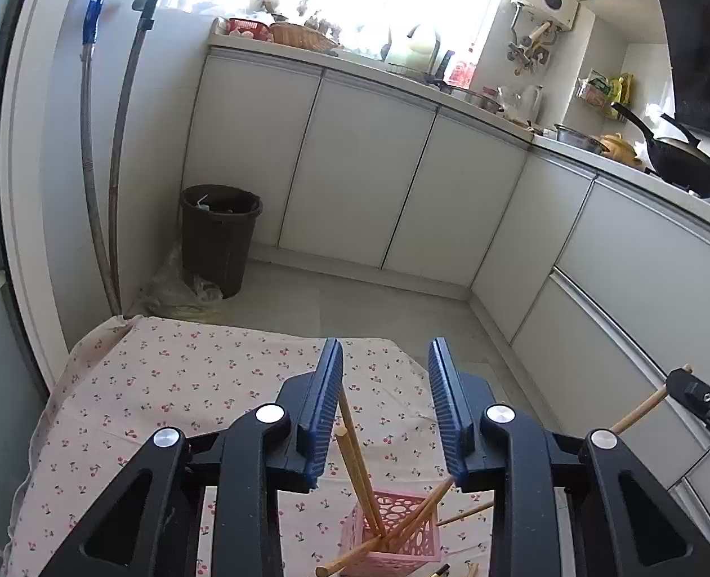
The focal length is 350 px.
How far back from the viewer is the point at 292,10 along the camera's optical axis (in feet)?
4.029

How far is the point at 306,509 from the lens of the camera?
344mm

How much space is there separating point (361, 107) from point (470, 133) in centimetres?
39.6

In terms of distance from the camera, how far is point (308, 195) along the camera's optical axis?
1.163 m

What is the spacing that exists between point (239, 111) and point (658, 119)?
5.583 ft

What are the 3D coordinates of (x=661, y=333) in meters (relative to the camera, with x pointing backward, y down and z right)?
(-0.544, 0.118, 0.673)

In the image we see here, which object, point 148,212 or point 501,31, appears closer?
point 148,212

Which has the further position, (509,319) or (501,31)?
(501,31)

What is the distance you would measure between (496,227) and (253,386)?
1.144 meters

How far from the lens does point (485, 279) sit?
4.359ft

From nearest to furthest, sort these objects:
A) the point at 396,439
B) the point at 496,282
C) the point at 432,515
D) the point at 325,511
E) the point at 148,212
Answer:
1. the point at 432,515
2. the point at 325,511
3. the point at 396,439
4. the point at 148,212
5. the point at 496,282

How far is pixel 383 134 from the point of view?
1070mm

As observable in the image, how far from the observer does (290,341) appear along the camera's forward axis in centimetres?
58.2

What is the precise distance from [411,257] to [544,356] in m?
0.630

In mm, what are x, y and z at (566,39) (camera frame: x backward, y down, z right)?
(-1196, -1278, 1065)

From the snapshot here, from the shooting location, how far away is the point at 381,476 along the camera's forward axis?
1.337 feet

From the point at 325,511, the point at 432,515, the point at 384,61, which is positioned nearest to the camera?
the point at 432,515

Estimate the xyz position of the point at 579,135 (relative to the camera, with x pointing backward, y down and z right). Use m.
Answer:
(-0.968, -0.543, 0.801)

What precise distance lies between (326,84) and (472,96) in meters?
0.605

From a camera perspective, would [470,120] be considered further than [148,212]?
Yes

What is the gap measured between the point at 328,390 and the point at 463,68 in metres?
1.851

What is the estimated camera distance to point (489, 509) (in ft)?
1.257

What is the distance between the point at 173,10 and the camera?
539 millimetres
